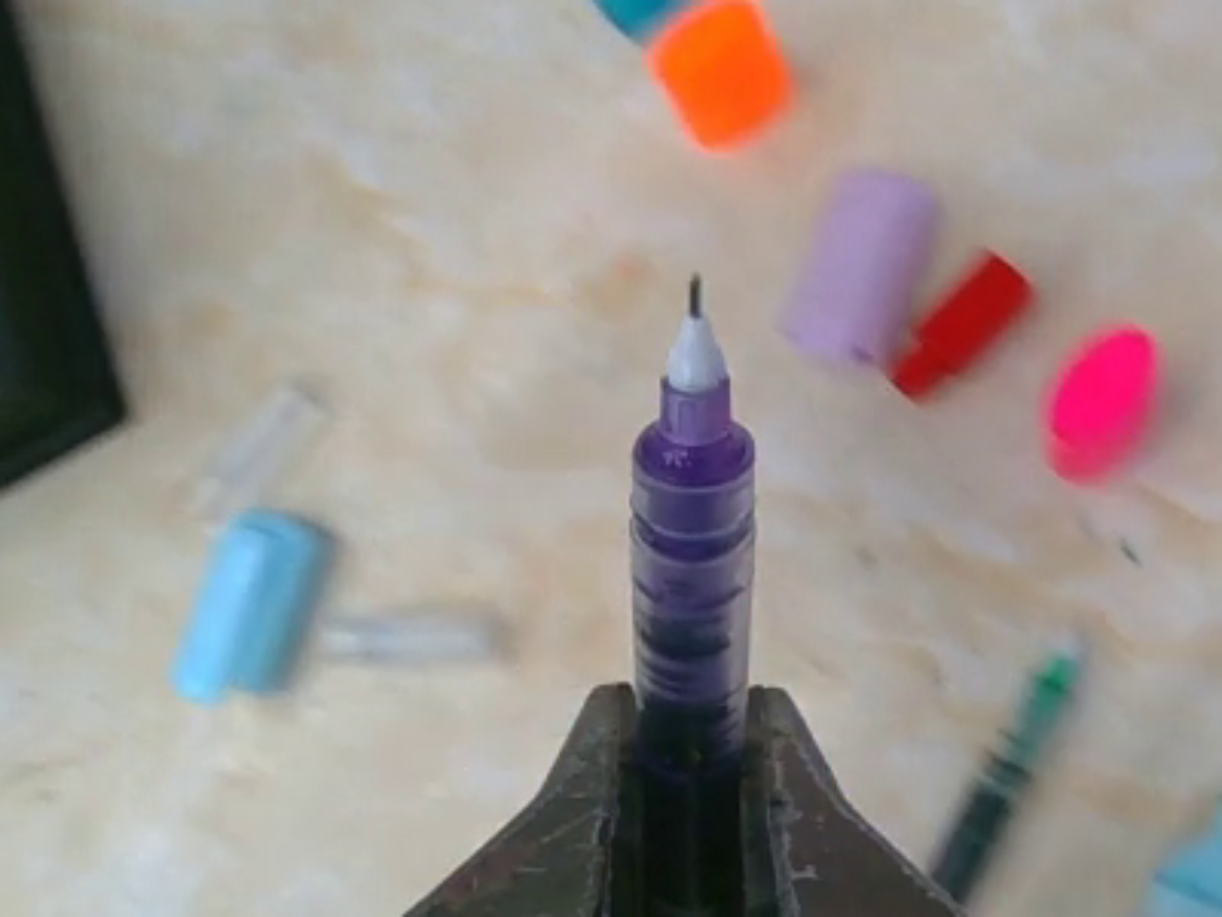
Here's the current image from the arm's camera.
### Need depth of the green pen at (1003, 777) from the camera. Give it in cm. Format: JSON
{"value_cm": 26.1}

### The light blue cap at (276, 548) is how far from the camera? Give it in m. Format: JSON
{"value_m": 0.301}

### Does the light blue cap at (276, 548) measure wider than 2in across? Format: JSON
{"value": false}

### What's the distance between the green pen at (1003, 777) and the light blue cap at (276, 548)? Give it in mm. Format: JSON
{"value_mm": 169}

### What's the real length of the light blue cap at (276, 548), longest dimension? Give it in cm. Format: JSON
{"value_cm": 4.4}

